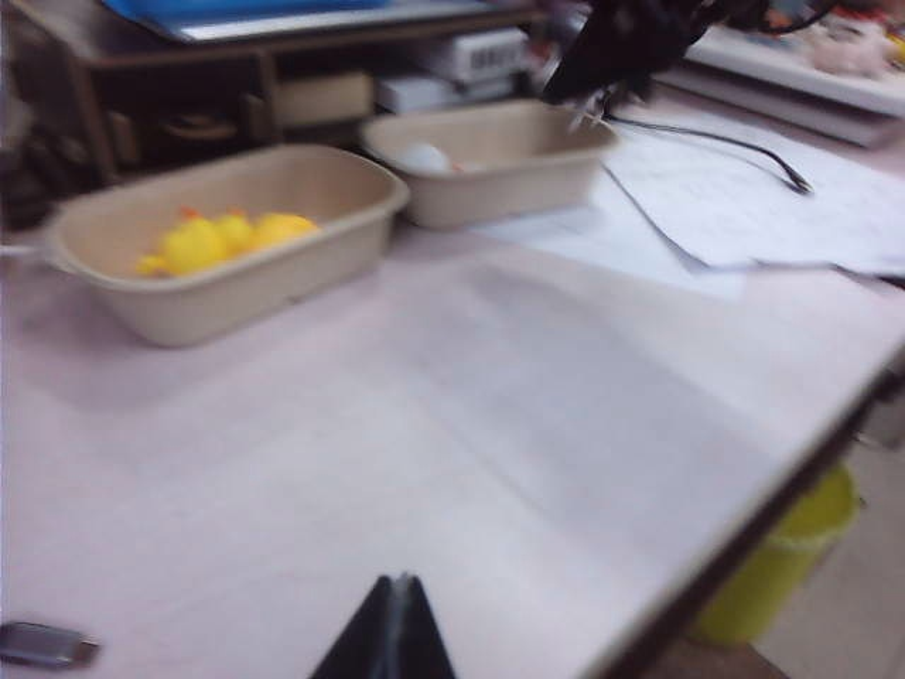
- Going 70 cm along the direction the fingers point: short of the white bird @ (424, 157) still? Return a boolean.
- False
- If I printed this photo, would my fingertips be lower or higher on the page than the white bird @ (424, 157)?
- Lower
